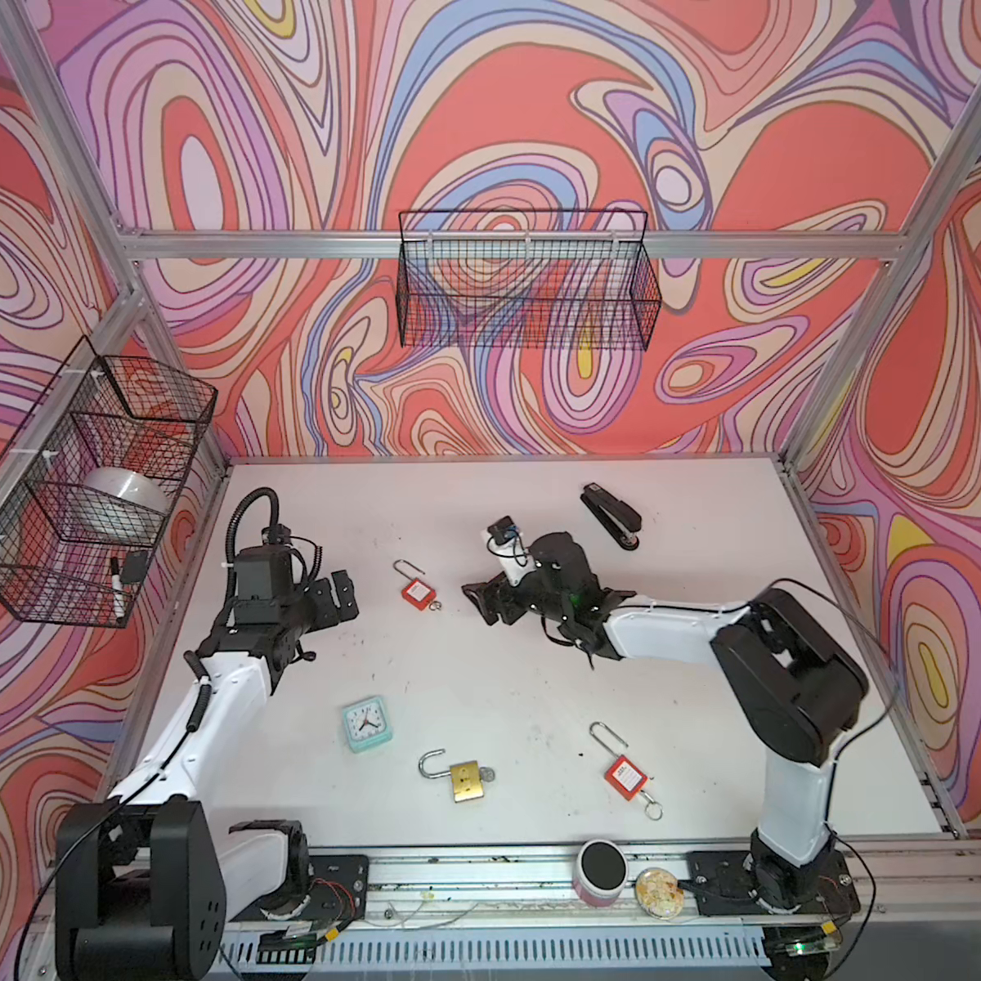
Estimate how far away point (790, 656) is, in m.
0.578
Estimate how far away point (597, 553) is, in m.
1.097
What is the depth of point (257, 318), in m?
1.039
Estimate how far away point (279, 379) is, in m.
1.131
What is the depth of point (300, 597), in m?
0.760
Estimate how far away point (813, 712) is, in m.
0.507
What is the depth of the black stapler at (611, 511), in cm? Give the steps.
Actual size ≈ 14.8 cm
Opposite edges: (584, 484), (638, 538)
Size in the image = sqrt((638 - 584)^2 + (538 - 484)^2) = 76 px
Focal length ≈ 600 px
Depth = focal length * actual size / size in the image = 600 * 14.8 / 76 = 116.8 cm
